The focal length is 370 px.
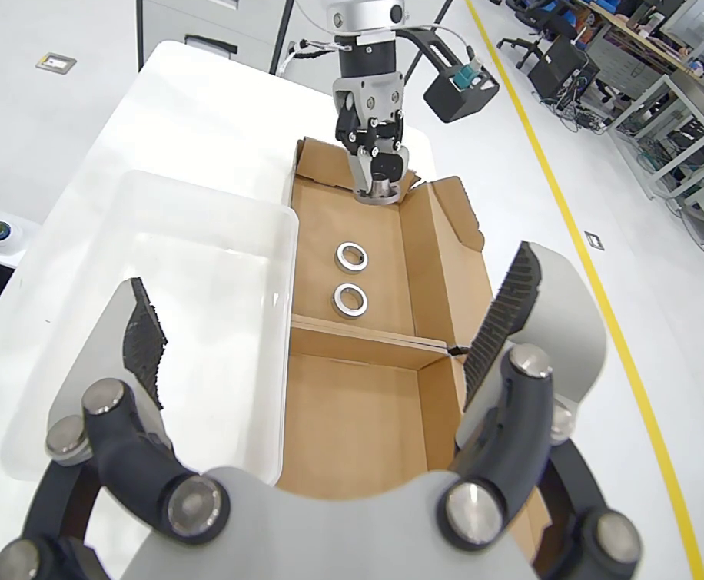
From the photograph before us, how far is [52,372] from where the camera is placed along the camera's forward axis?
0.35m

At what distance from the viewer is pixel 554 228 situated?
219.7 centimetres

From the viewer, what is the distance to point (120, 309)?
10.0 centimetres

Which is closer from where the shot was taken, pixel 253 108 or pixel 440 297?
pixel 440 297

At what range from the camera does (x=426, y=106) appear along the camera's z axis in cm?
239.5

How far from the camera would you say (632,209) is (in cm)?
277.3

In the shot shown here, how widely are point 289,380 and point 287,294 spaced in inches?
4.46

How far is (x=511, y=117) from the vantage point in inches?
110.40

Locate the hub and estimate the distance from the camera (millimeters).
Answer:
(379,193), 419 millimeters

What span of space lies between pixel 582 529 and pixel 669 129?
5.13 metres

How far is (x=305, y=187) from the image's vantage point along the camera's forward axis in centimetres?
60.0

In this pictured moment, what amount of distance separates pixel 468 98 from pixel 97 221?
44.0 cm

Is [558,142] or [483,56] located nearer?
[558,142]

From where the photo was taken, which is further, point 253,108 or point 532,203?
point 532,203

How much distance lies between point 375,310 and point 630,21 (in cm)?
439.1

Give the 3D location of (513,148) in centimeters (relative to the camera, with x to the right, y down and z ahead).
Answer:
(110.9, -98.5, 253.2)

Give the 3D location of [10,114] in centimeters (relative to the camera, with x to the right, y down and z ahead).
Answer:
(-123.8, -62.8, 119.4)

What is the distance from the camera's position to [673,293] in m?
2.37
